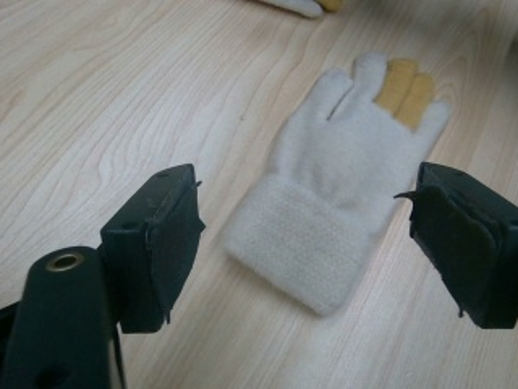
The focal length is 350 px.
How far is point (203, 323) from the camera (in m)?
0.182
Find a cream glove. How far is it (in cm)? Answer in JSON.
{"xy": [308, 222], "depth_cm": 19.7}
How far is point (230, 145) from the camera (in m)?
0.227
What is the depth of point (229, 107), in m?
0.239
